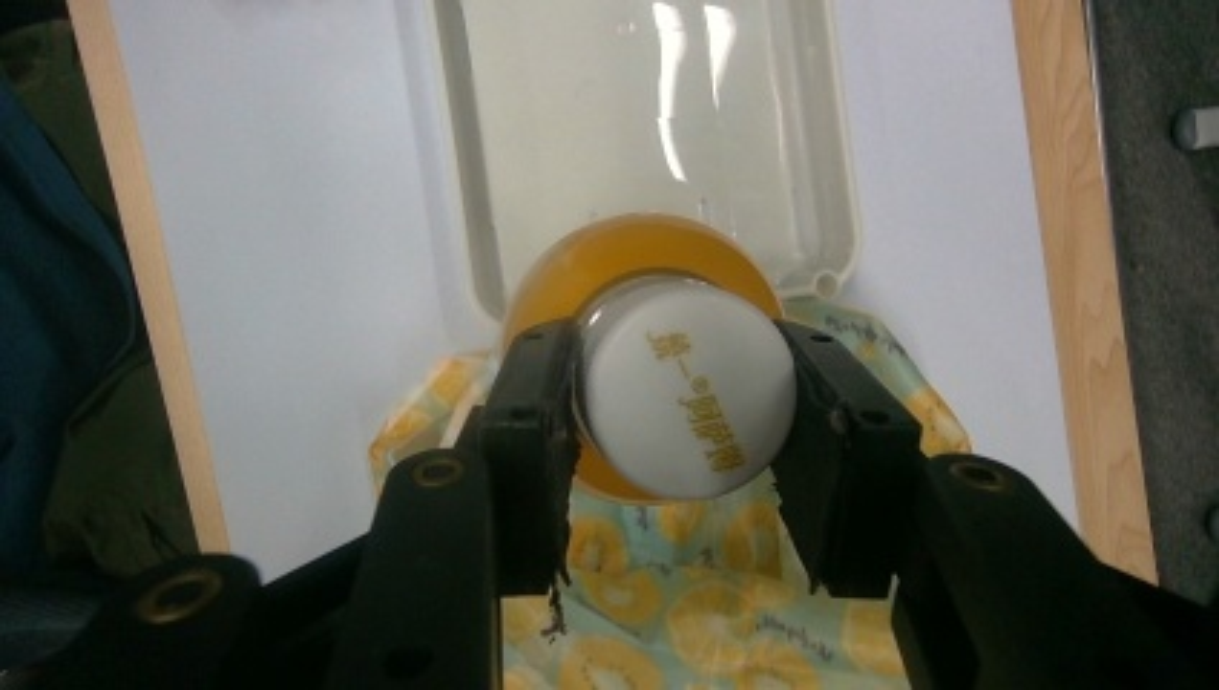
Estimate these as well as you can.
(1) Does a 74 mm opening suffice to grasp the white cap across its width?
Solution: yes
